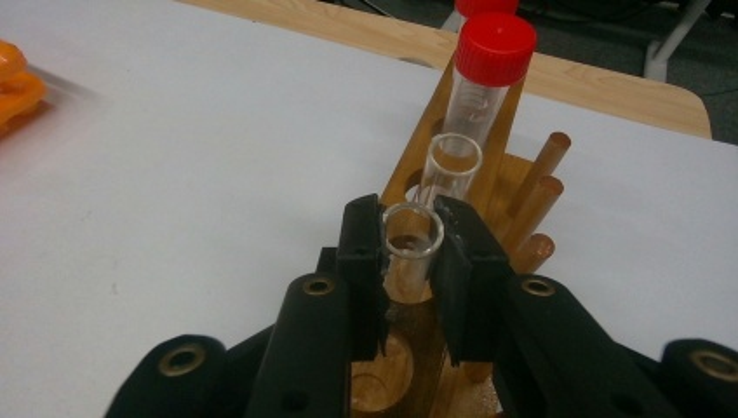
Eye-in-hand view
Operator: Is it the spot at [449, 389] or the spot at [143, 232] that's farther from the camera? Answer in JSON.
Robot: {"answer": "spot at [143, 232]"}
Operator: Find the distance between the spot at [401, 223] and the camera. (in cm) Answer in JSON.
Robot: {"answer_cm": 9.4}
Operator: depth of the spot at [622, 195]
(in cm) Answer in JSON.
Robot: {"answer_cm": 23.8}
